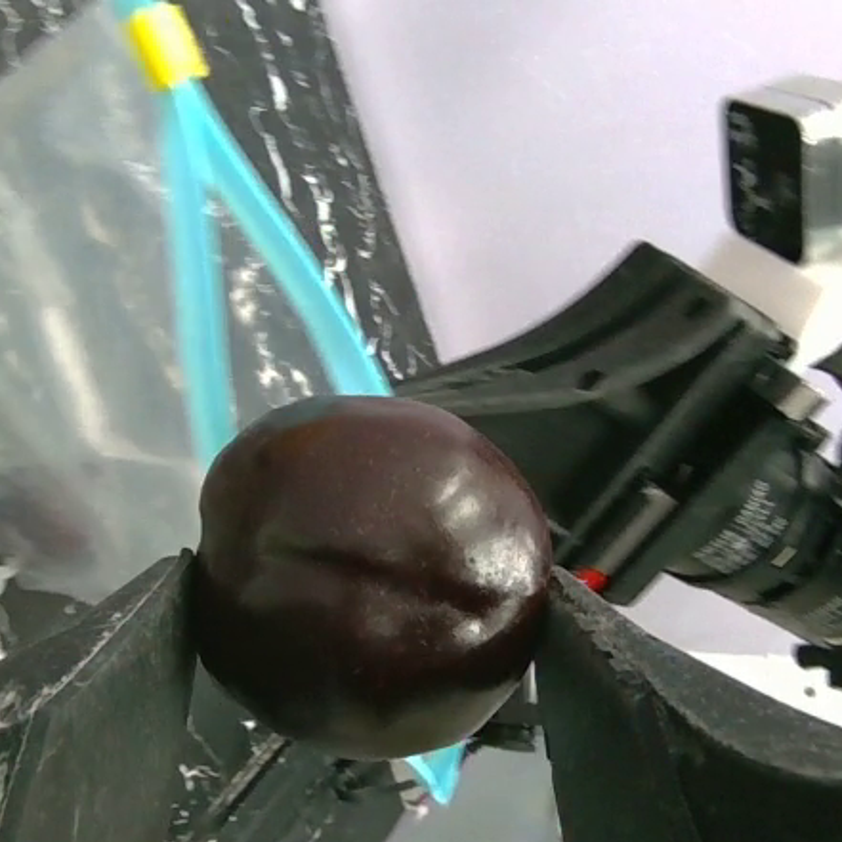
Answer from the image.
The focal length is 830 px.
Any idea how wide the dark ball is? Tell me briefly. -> Looks like 2.1 inches.
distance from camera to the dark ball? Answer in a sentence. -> That's 4.5 inches.
